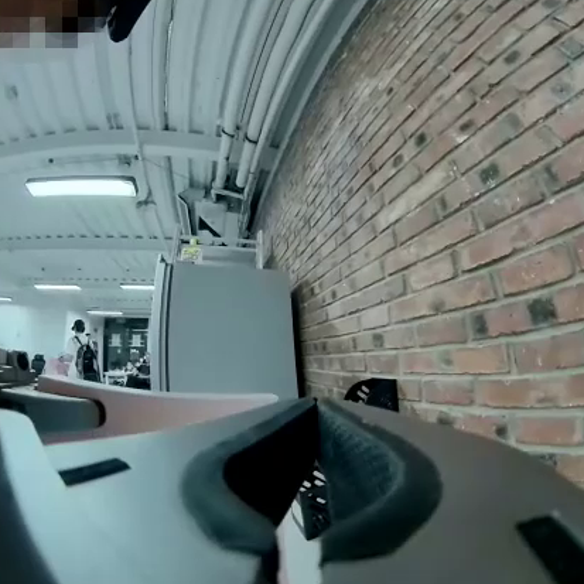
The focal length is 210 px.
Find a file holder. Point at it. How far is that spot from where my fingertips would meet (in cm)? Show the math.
Where the fingertips would meet: pixel (303, 395), depth ≈ 10.7 cm
File holder: pixel (372, 395), depth ≈ 45.3 cm
Ahead = object depth − fingertip depth = 45.3 − 10.7 = 34.6 cm
Right of the fingertips ≈ 13.4 cm
Down from the fingertips ≈ 17.4 cm
Total distance = √(ahead² + right² + down²) = √(34.6² + 13.4² + 17.4²) = 41.0 cm
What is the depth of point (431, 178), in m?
0.379
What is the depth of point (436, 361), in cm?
37.5
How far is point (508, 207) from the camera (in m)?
0.254
